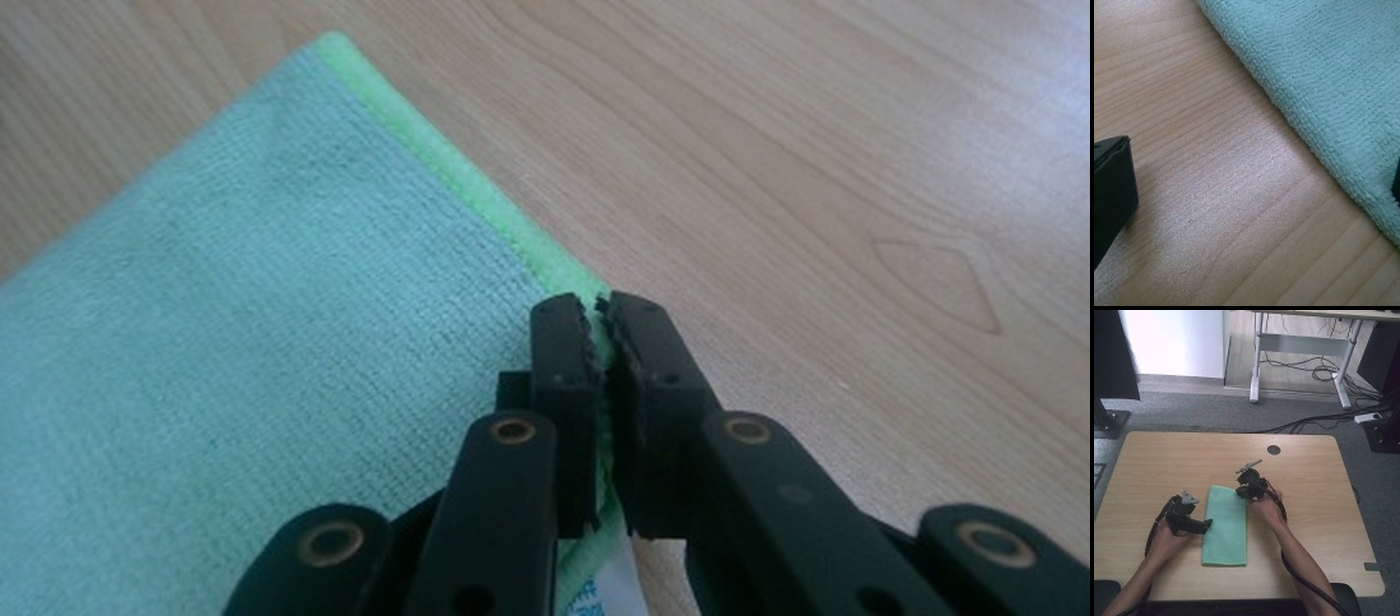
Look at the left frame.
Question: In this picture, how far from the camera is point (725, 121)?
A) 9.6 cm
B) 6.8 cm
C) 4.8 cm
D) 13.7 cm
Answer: D

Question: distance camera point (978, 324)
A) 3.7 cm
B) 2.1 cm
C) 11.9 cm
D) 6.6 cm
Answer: C

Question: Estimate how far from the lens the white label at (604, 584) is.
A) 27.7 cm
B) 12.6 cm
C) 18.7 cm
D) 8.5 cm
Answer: D

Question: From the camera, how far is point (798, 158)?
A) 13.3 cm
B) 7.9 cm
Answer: A

